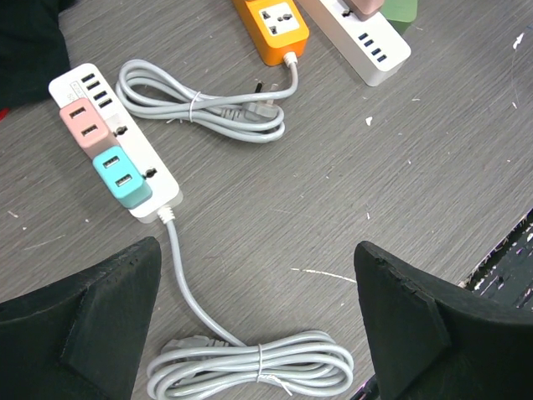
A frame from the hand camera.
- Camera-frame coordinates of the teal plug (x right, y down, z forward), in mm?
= (-103, -12, 277)
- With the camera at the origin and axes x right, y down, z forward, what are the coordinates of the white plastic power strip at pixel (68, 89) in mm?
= (-180, -104, 334)
